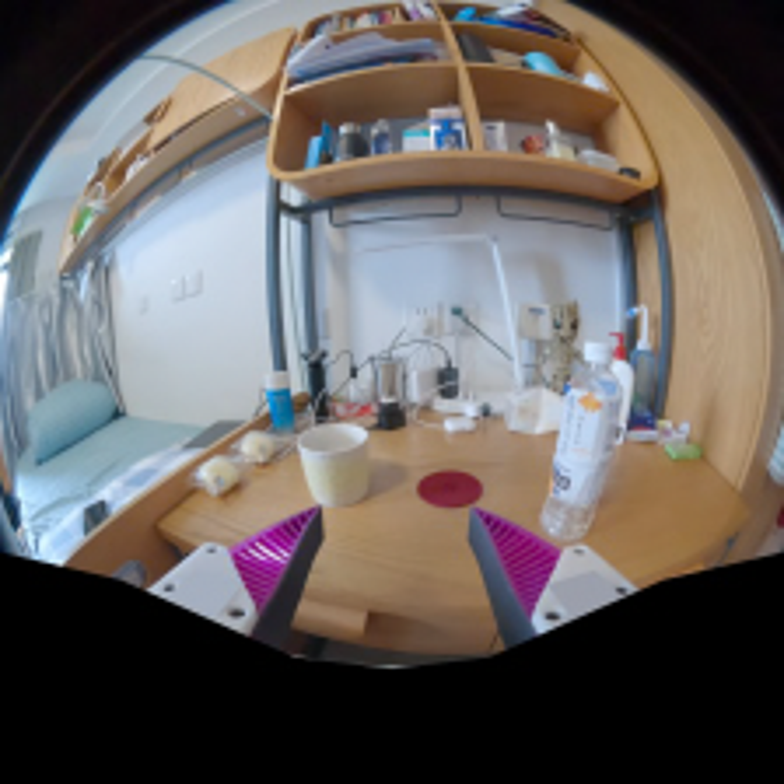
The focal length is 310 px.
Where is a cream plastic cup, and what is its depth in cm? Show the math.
Pixel: (334, 463)
Endpoints: (302, 465), (369, 465)
Apparent size = 369 - 302 = 67 px
Actual size ≈ 8.1 cm
Depth = focal length · actual size / apparent size = 310 · 8.1 / 67 = 37.5 cm
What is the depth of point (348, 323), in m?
0.784
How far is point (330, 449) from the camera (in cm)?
42.5
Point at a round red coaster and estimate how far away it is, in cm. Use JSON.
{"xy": [449, 488], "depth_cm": 39.3}
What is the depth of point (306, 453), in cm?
34.6
